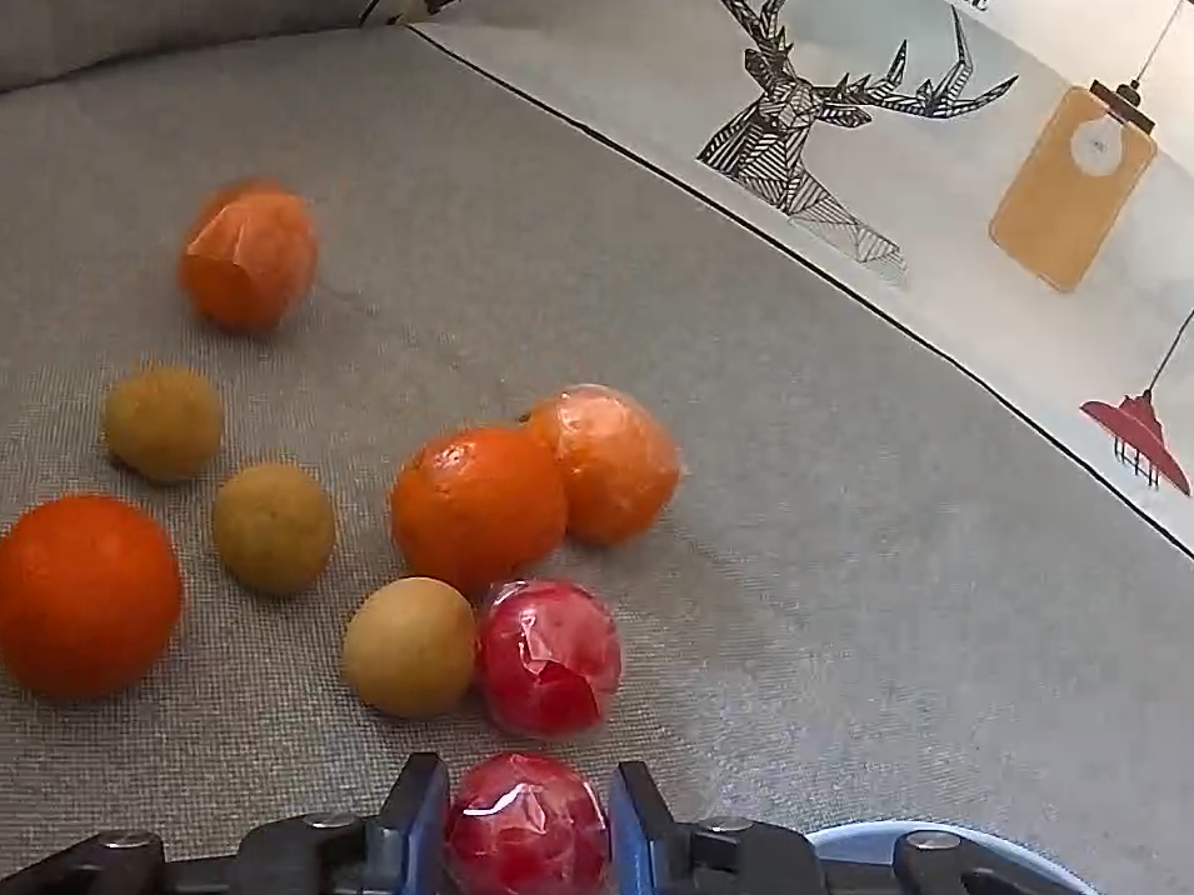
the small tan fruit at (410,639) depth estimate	177 millimetres
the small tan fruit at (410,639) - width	26 millimetres
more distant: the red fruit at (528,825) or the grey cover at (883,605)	the grey cover
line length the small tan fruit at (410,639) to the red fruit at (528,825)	51 millimetres
